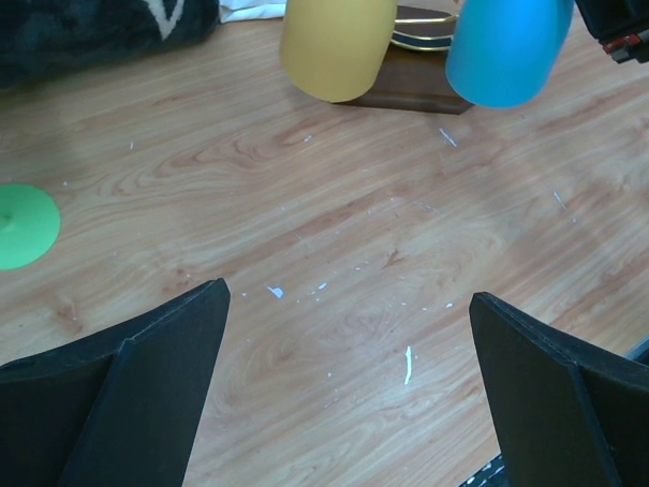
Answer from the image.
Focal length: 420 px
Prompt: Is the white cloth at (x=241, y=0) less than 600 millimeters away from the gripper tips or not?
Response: Yep

